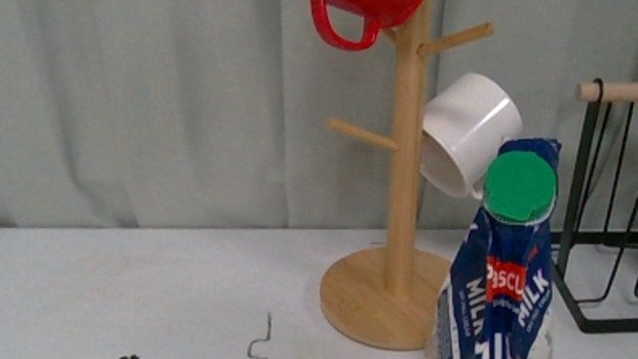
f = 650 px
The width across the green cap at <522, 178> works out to 3.0cm.
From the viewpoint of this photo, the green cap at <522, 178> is 27.7cm away.
